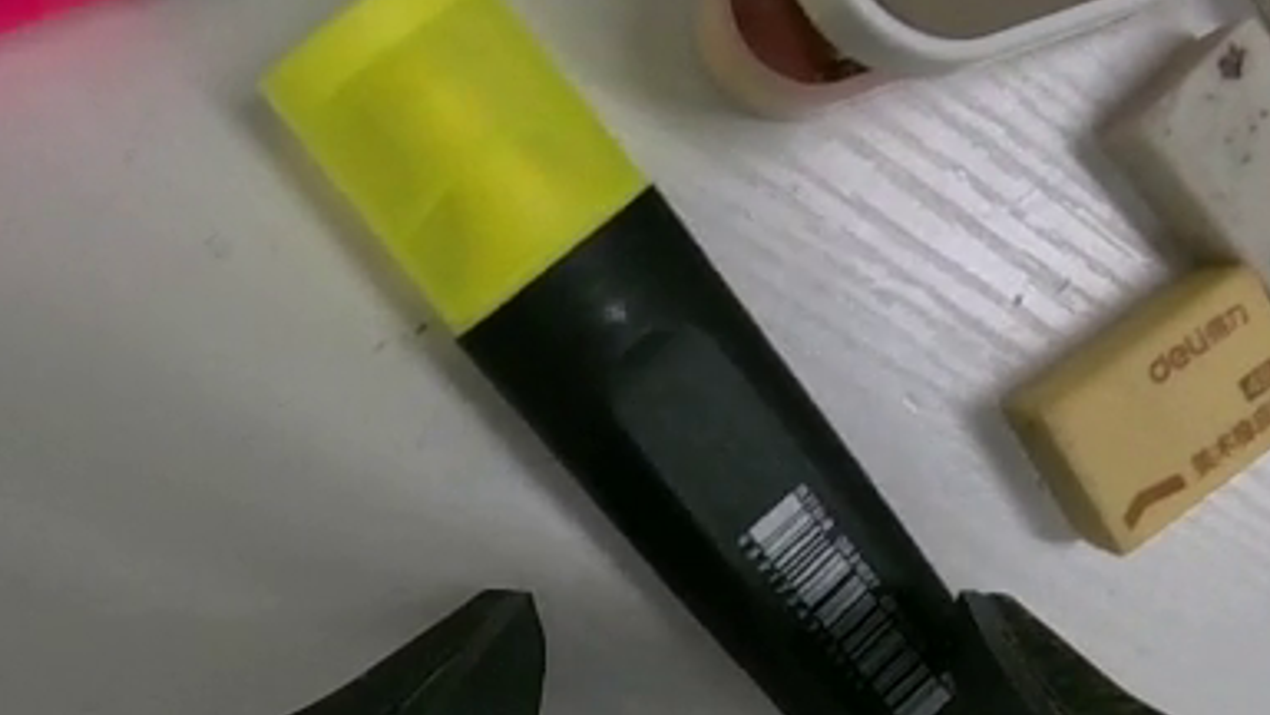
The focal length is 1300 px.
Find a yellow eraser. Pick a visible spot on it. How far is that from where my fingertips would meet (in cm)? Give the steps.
Where the fingertips would meet: pixel (742, 616), depth ≈ 14.9 cm
Yellow eraser: pixel (1192, 388), depth ≈ 15.5 cm
Ahead = object depth - fingertip depth = 15.5 - 14.9 = 0.6 cm
Right of the fingertips ≈ 5.4 cm
Down from the fingertips ≈ -2.7 cm
Straight-line distance = √(ahead² + right² + down²) = √(0.6² + 5.4² + (-2.7)²) = 6.1 cm
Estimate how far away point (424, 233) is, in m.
0.131
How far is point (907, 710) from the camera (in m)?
0.151
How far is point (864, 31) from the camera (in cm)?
11.4
